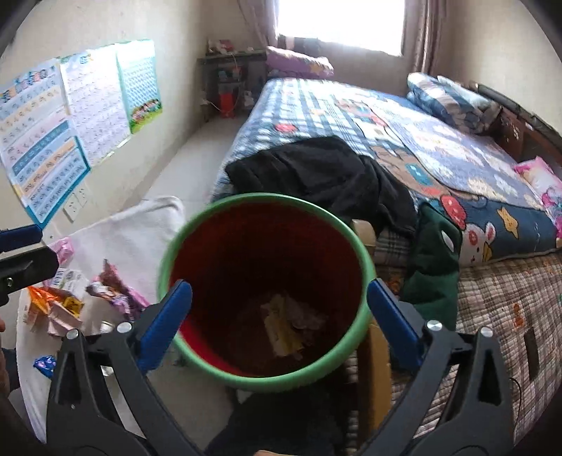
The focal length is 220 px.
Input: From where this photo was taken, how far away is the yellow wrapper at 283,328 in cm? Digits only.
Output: 36.0
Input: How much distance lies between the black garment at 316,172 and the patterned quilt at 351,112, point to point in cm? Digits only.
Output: 70.4
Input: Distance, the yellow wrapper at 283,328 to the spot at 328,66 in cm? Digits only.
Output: 204.1
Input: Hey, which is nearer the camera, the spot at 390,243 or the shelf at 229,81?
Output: spot at 390,243
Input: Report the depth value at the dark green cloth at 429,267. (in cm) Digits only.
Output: 31.9
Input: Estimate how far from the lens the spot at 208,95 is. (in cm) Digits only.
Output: 193.4
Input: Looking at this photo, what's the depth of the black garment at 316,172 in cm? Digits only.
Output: 38.9
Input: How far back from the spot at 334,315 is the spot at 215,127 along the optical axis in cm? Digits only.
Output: 159.7
